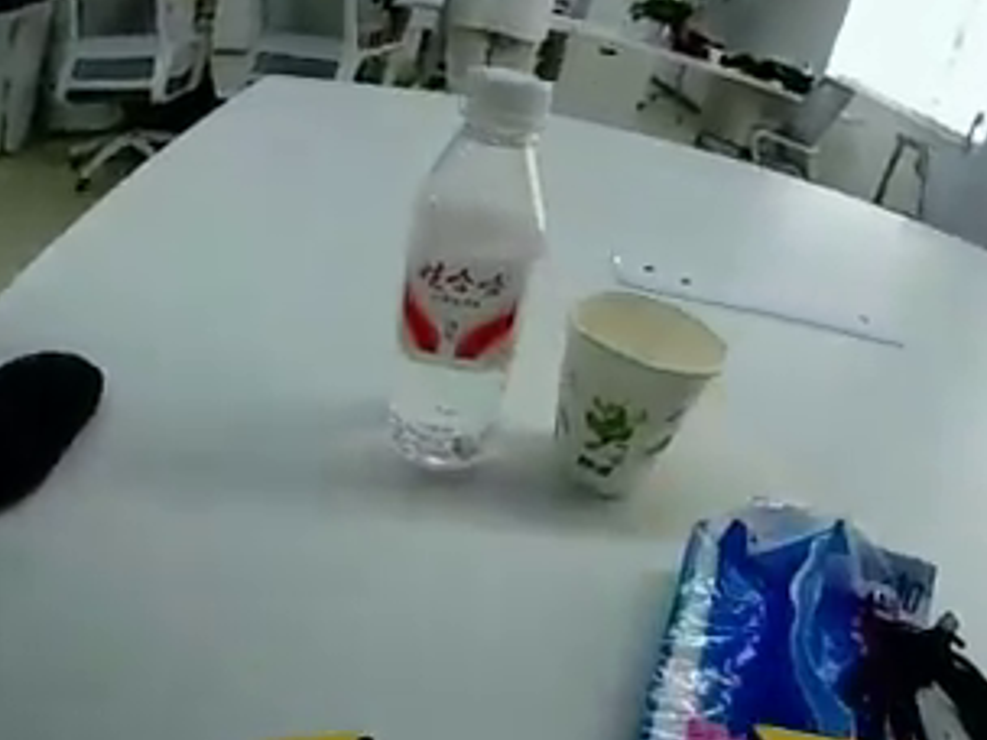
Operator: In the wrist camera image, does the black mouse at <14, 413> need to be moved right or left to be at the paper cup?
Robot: right
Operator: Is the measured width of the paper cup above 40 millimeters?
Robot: yes
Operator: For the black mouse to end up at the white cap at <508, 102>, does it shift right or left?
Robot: right
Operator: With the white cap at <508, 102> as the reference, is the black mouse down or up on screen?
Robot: down
